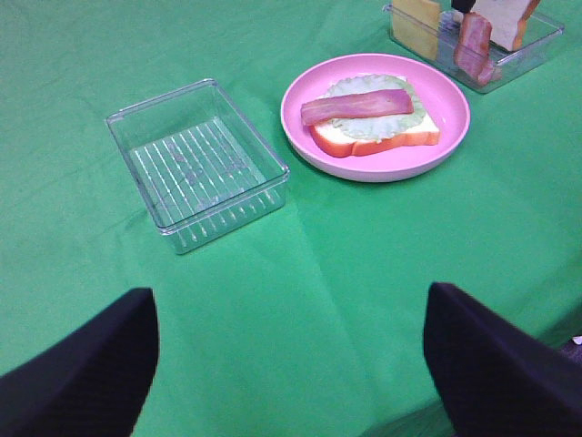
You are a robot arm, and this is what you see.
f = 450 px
| left or right from the fingertips to the open-faced sandwich located at (368, 114) | right |
| the open-faced sandwich located at (368, 114) forward offset from the fingertips along the gripper's pointing direction (centimeters) | 40.3 |
